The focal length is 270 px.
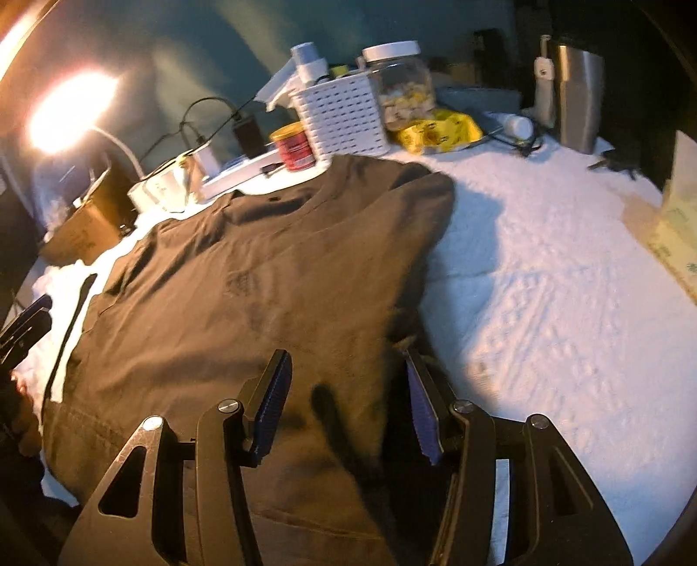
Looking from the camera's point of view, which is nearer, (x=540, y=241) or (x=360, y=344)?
(x=360, y=344)

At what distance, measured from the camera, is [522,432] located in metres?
0.062

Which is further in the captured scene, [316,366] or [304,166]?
[304,166]

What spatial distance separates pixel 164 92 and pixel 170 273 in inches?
13.22

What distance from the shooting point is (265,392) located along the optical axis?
85 mm

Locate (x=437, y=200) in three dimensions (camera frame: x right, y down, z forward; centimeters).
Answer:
(7.1, -6.4, 19.2)

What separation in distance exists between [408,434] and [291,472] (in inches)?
2.57

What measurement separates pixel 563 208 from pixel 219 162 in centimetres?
49.1

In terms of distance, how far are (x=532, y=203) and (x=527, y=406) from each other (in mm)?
178

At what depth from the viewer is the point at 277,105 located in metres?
0.342

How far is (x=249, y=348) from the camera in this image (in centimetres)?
17.6

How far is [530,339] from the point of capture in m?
0.129

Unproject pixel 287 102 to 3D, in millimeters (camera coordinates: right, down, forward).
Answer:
(-84, -261, 315)

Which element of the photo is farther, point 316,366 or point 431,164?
point 431,164

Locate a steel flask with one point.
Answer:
[580, 96]

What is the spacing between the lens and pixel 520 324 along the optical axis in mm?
136

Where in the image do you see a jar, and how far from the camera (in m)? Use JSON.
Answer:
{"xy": [401, 87], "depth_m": 0.248}

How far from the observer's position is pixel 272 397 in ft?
0.283

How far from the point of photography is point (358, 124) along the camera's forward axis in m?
0.288
